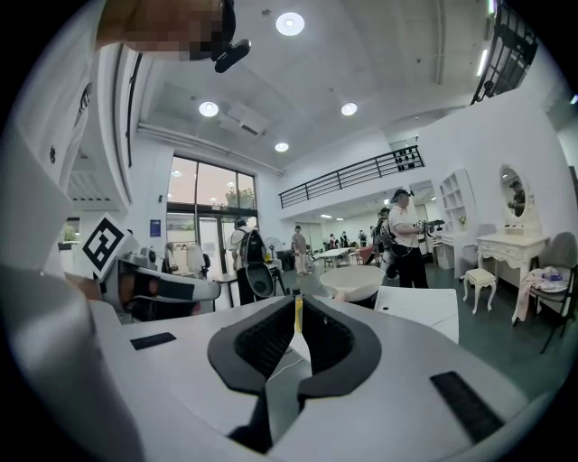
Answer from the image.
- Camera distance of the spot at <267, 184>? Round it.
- Approximately 6.2 meters.
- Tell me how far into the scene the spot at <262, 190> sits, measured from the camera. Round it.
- Roughly 5.9 meters.
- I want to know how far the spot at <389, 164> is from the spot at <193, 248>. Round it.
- About 6.8 meters apart.
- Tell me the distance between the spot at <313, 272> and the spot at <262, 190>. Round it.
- Close to 4.0 meters.
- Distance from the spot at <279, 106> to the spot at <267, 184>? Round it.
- It comes to 3.3 meters.
